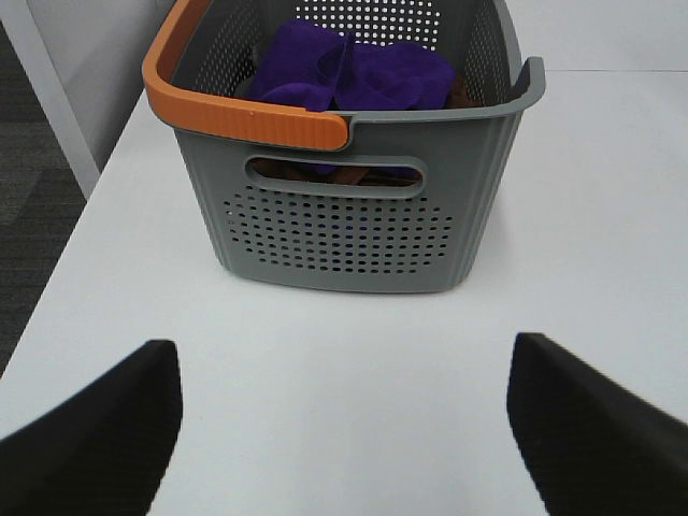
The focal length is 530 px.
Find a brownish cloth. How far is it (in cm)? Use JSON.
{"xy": [345, 173], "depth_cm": 38.1}
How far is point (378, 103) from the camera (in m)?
0.484
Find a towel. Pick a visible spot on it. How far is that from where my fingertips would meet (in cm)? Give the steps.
Where the fingertips would meet: pixel (342, 373), depth ~ 12.1 cm
Towel: pixel (356, 70), depth ~ 53.1 cm
Forward = object depth - fingertip depth = 53.1 - 12.1 = 41.0 cm
Right of the fingertips ~ 1.4 cm
Down from the fingertips ~ -19.6 cm
Total distance = sqrt(forward**2 + right**2 + down**2) = sqrt(41.0**2 + 1.4**2 + (-19.6)**2) = 45.5 cm
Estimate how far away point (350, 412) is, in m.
0.389
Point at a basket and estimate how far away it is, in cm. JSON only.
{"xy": [345, 231], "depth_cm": 40.1}
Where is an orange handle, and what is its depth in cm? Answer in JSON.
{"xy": [242, 112], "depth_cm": 32.1}
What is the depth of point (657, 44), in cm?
78.0
